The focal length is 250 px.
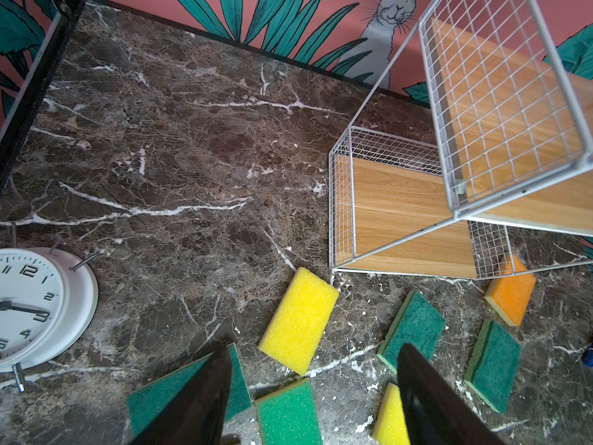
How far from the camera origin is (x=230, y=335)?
33.9cm

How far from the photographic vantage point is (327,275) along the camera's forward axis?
0.394 meters

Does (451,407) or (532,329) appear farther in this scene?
(532,329)

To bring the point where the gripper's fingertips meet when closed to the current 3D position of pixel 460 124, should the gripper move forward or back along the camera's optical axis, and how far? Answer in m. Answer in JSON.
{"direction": "forward", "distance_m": 0.090}

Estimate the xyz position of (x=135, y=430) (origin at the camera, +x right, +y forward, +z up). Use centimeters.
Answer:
(-16.5, 27.5, -20.1)

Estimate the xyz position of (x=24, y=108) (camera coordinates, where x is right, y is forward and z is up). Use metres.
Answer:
(-0.397, 0.388, 0.157)

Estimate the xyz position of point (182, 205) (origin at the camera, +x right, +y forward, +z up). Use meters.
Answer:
(-0.162, 0.368, 0.023)

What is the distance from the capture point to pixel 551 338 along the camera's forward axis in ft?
1.568

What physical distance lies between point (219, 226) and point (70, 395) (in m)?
0.226

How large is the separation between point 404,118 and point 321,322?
17.63 inches

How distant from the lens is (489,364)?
1.329 ft

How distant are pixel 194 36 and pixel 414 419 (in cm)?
56.8

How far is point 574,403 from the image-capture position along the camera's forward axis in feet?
1.476

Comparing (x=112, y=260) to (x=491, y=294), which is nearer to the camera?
(x=112, y=260)

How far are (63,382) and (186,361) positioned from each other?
11.8 centimetres

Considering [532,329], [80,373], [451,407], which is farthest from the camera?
[532,329]

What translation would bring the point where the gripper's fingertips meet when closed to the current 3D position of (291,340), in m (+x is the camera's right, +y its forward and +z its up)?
(-0.012, 0.241, -0.097)

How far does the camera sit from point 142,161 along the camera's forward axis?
37.0 cm

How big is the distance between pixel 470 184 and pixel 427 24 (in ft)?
0.548

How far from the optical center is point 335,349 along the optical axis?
36.8 cm

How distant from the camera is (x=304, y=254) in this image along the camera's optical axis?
393 millimetres

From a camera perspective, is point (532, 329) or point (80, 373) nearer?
point (80, 373)

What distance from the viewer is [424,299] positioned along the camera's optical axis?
408 millimetres

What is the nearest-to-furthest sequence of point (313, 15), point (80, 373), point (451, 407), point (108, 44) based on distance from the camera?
point (451, 407), point (80, 373), point (108, 44), point (313, 15)

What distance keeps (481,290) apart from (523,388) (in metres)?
0.168

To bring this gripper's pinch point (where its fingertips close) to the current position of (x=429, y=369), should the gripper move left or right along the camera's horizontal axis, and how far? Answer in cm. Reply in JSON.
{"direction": "right", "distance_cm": 3.6}

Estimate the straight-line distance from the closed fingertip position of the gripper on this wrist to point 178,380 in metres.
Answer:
0.269
